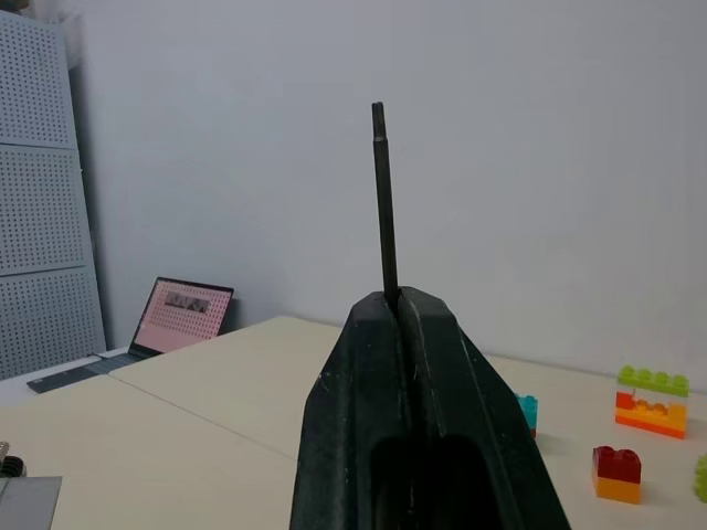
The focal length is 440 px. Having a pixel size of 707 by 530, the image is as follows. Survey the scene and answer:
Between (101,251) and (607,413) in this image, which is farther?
(101,251)

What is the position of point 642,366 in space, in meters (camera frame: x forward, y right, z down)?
(0.562, 0.383, 0.128)

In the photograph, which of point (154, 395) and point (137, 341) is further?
point (137, 341)

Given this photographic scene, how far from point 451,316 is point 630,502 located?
0.385m

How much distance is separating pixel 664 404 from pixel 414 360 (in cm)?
50.5

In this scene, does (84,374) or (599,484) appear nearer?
(599,484)

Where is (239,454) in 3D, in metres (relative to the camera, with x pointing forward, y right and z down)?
(0.428, -0.108, 0.185)

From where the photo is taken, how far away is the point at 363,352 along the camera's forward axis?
0.071 metres

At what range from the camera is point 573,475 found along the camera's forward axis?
384 mm

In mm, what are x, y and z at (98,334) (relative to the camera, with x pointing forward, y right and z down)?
(1249, -724, 192)

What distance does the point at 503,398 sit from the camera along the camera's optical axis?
6.6cm

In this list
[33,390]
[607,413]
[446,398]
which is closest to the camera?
[446,398]

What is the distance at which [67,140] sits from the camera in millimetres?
1169

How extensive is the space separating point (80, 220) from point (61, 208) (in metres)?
0.056

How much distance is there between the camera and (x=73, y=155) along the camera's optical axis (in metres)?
1.182

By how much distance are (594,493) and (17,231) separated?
51.12 inches

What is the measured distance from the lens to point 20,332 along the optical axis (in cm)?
109.3

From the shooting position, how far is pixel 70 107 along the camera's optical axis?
117.2 cm

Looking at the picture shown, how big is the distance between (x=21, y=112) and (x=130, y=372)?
2.850 ft

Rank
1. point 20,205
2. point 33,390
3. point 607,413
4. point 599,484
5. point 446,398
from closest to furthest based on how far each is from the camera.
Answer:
point 446,398 → point 599,484 → point 607,413 → point 33,390 → point 20,205

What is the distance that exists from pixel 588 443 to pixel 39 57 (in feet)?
4.720

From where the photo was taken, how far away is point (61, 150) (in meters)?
1.157

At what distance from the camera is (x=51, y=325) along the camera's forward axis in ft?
3.767
